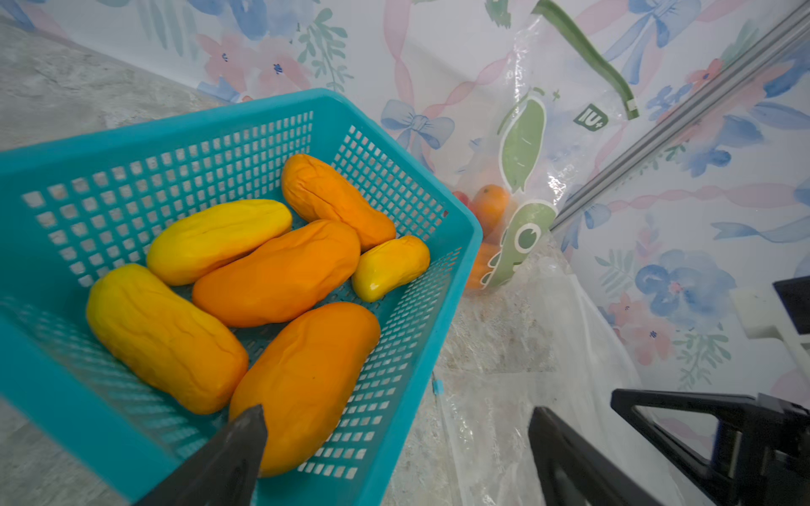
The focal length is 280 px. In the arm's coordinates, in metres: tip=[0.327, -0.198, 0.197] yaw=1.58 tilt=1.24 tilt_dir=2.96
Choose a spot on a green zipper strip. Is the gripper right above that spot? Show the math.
Green zipper strip: pixel (555, 18)
Spot straight below the gripper: (295, 470)
Error right in the image ≈ 0.113 m
Error up in the image ≈ 0.319 m
Image right, in the arm's axes = (cos(yaw), sin(yaw)) = (cos(1.58), sin(1.58)) = (-0.009, 1.000)
Image up, in the arm's axes = (-sin(yaw), cos(yaw)) = (-1.000, -0.009)
Move = error right × image right + error up × image up = 0.113 × (-0.009, 1.000) + 0.319 × (-1.000, -0.009) = (-0.320, 0.110) m
Goal = tip + move = (0.327, -0.198) + (-0.320, 0.110) = (0.007, -0.088) m
Length of the move = √((-0.320)² + 0.110²) = 0.338 m
Lined up (within 0.02 m)? 0.338 ≥ 0.02, so no
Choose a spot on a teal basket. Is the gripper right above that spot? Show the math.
Teal basket: pixel (94, 192)
Spot straight below the gripper: (295, 470)
Error right in the image ≈ -0.169 m
Error up in the image ≈ 0.127 m
Image right, in the arm's axes = (cos(yaw), sin(yaw)) = (cos(1.58), sin(1.58)) = (-0.009, 1.000)
Image up, in the arm's axes = (-sin(yaw), cos(yaw)) = (-1.000, -0.009)
Move = error right × image right + error up × image up = -0.169 × (-0.009, 1.000) + 0.127 × (-1.000, -0.009) = (-0.125, -0.170) m
Goal = tip + move = (0.327, -0.198) + (-0.125, -0.170) = (0.202, -0.368) m
Length of the move = √((-0.125)² + (-0.170)²) = 0.211 m
Lined up (within 0.02 m)? 0.211 ≥ 0.02, so no
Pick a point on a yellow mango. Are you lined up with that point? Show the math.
Yellow mango: pixel (212, 238)
Spot straight below the gripper: (295, 470)
Error right in the image ≈ -0.106 m
Error up in the image ≈ 0.144 m
Image right, in the arm's axes = (cos(yaw), sin(yaw)) = (cos(1.58), sin(1.58)) = (-0.009, 1.000)
Image up, in the arm's axes = (-sin(yaw), cos(yaw)) = (-1.000, -0.009)
Move = error right × image right + error up × image up = -0.106 × (-0.009, 1.000) + 0.144 × (-1.000, -0.009) = (-0.143, -0.107) m
Goal = tip + move = (0.327, -0.198) + (-0.143, -0.107) = (0.184, -0.305) m
Length of the move = √((-0.143)² + (-0.107)²) = 0.179 m
Lined up (within 0.02 m)? 0.179 ≥ 0.02, so no
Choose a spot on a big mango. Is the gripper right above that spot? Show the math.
Big mango: pixel (173, 343)
Spot straight below the gripper: (295, 470)
Error right in the image ≈ -0.096 m
Error up in the image ≈ 0.061 m
Image right, in the arm's axes = (cos(yaw), sin(yaw)) = (cos(1.58), sin(1.58)) = (-0.009, 1.000)
Image up, in the arm's axes = (-sin(yaw), cos(yaw)) = (-1.000, -0.009)
Move = error right × image right + error up × image up = -0.096 × (-0.009, 1.000) + 0.061 × (-1.000, -0.009) = (-0.060, -0.097) m
Goal = tip + move = (0.327, -0.198) + (-0.060, -0.097) = (0.267, -0.295) m
Length of the move = √((-0.060)² + (-0.097)²) = 0.114 m
Lined up (within 0.02 m)? 0.114 ≥ 0.02, so no
